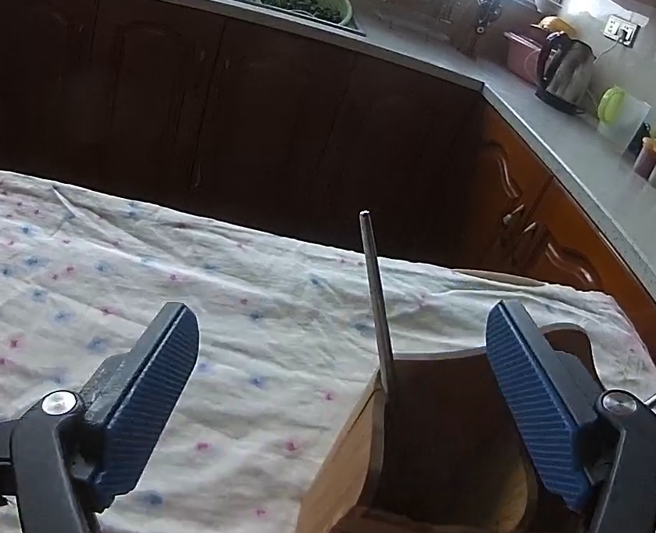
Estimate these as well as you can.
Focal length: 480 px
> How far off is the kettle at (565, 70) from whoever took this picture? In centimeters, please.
123.8 cm
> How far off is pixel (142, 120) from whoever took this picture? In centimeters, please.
122.8 cm
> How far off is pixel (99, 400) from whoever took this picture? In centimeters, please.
8.0 cm
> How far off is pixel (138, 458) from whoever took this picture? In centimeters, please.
8.4 cm
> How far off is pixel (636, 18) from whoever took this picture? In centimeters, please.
124.3 cm
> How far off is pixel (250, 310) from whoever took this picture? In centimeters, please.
39.7 cm
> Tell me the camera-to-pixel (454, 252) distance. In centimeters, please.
123.2 cm
